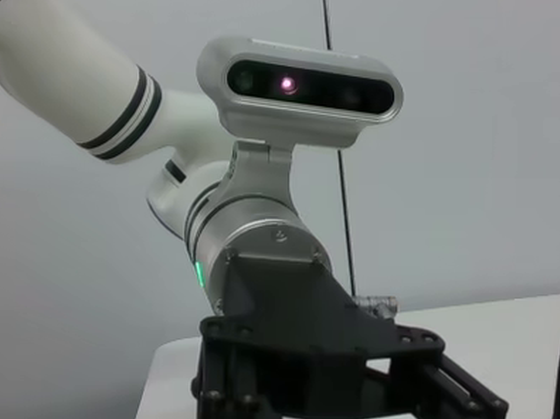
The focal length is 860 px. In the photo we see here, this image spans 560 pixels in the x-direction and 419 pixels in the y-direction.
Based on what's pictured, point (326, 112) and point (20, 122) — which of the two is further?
point (20, 122)

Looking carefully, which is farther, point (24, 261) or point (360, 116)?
point (24, 261)

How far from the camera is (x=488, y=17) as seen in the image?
2.517ft

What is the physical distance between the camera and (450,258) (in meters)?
0.811

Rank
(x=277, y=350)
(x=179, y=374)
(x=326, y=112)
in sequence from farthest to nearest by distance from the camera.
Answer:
(x=179, y=374)
(x=326, y=112)
(x=277, y=350)

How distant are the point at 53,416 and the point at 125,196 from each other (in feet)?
0.753

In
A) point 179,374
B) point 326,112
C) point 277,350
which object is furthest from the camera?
point 179,374

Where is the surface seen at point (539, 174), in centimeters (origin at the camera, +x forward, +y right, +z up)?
(79.9, 24.2, 3.3)

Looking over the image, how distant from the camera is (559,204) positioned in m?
0.805

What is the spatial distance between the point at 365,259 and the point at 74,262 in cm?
27.3

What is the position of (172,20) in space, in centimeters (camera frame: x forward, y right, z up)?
(75.7, -9.5, 16.7)

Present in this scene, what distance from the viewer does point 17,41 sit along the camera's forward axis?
0.442 m

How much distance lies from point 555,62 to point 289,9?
0.247 meters

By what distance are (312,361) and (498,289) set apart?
1.821 ft

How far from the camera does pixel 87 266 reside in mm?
815

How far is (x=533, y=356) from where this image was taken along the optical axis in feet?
2.245

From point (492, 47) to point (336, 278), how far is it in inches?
10.07

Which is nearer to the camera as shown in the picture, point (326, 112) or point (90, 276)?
point (326, 112)

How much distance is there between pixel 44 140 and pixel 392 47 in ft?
1.074

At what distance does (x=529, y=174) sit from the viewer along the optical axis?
79.8 cm

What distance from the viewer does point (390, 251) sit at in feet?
2.644

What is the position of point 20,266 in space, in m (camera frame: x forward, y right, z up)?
(0.814, -0.243, -0.054)

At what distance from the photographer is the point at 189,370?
74.6 centimetres
